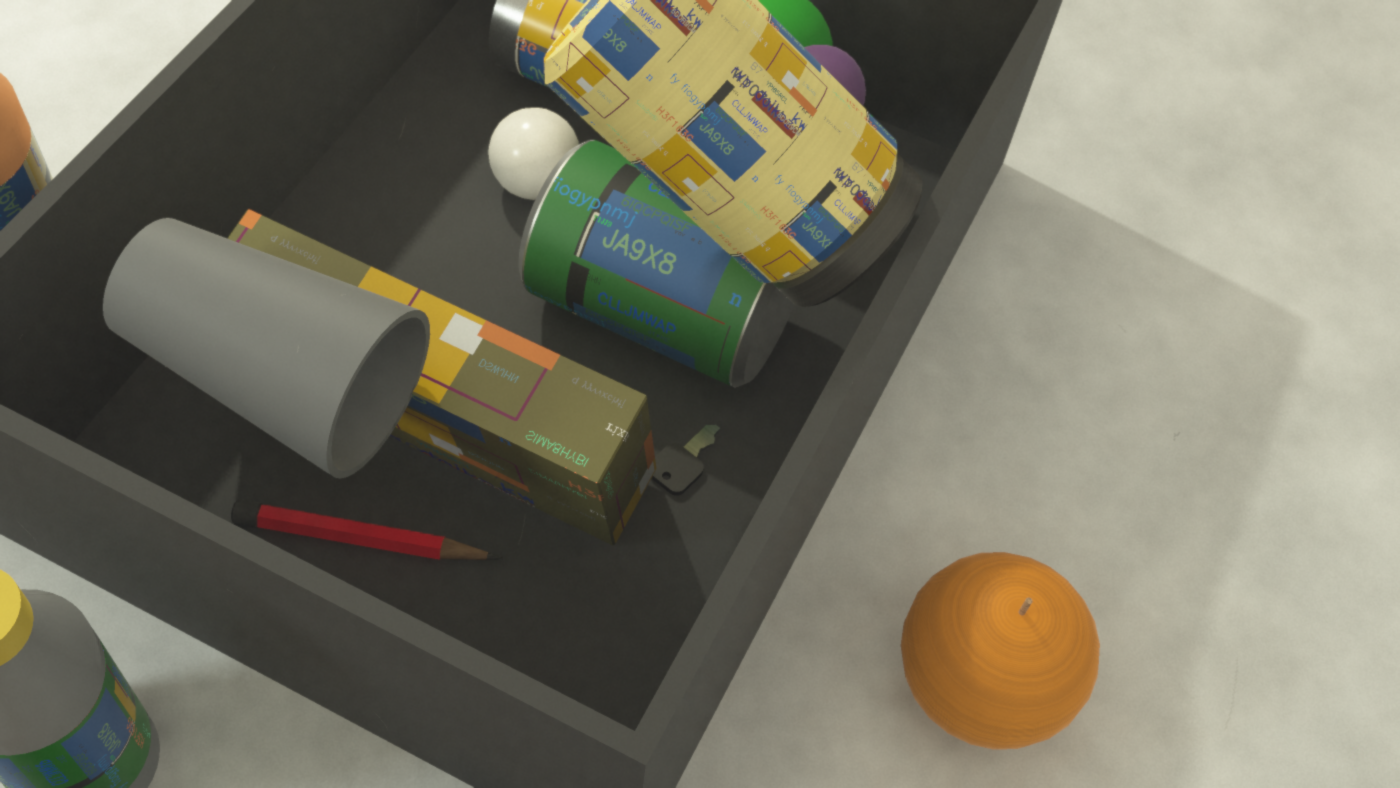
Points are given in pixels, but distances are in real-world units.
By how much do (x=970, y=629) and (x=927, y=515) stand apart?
105 millimetres

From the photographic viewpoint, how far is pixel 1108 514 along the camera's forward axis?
0.662 meters

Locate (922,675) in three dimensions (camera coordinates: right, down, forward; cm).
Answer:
(8.3, 10.5, 56.8)

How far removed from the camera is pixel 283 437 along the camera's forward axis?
0.528 m

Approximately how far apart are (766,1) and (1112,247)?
21.4cm

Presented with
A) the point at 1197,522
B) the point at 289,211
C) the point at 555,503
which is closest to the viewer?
the point at 555,503

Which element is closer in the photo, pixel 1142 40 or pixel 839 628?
pixel 839 628

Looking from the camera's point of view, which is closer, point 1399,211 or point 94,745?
point 94,745

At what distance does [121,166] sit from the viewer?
589 mm

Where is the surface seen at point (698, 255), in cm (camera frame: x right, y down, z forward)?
(-0.1, -5.7, 62.8)

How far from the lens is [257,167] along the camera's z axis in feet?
2.237

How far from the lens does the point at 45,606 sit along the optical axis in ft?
1.594

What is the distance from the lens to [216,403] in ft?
2.148

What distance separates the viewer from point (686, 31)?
0.534 metres

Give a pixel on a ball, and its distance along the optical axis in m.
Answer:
(529,149), 0.695 m

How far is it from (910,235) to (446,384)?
0.186m

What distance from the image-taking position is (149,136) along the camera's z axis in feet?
1.959

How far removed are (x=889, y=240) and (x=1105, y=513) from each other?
0.178 meters

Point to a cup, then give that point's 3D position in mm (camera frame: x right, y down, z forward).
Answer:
(271,340), at (-146, -18, 516)
